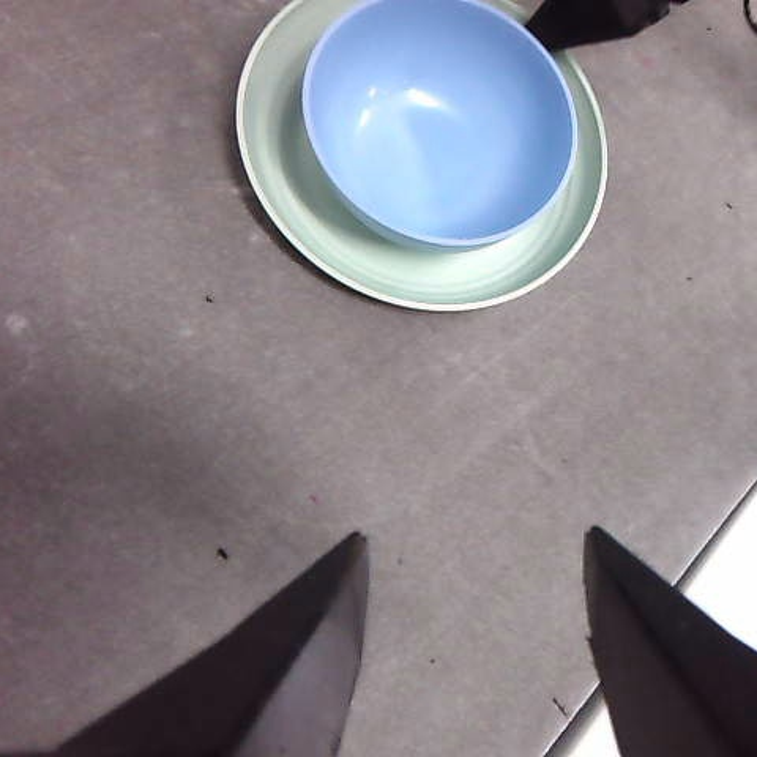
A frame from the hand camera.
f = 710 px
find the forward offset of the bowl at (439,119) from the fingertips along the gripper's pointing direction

About 0.354 meters.

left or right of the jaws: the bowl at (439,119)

Confirmed: left.

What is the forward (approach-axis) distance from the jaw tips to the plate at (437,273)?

About 0.279 meters along the axis.

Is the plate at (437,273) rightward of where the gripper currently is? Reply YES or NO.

NO.

